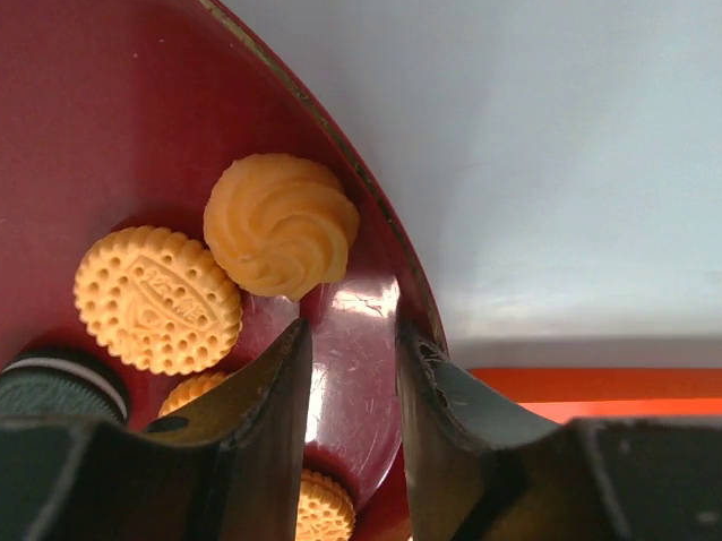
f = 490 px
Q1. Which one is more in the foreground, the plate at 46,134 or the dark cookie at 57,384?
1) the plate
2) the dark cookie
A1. 1) the plate

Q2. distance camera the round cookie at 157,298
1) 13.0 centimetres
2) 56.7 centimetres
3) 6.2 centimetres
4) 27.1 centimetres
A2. 1) 13.0 centimetres

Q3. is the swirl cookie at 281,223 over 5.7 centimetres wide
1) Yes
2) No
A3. 2) No

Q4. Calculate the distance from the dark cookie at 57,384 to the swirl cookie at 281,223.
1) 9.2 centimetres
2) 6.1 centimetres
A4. 1) 9.2 centimetres

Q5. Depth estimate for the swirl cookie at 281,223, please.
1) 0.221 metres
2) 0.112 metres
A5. 2) 0.112 metres

